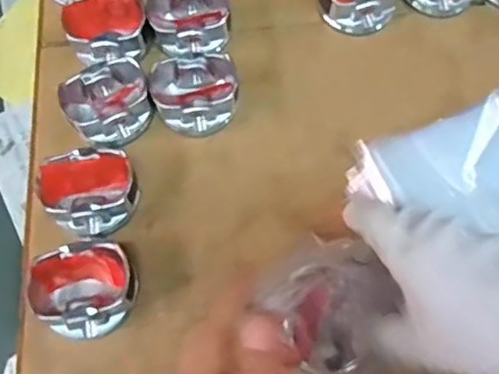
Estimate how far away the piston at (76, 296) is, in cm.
43.1
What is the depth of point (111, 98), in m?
0.480
